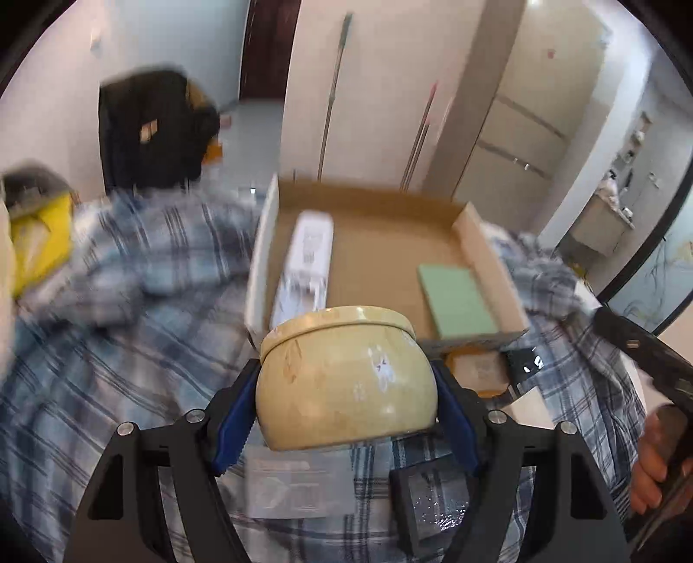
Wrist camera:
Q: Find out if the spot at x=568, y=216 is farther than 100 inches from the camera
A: No.
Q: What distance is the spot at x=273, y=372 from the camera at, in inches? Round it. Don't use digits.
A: Three inches.
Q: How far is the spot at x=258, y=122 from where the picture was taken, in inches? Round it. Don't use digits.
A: Ninety-seven inches.
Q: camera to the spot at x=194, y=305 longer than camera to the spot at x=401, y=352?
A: Yes.
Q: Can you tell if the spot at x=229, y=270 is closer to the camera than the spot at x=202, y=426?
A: No.
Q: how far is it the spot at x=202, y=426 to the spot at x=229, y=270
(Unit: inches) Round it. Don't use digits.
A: Seven inches.
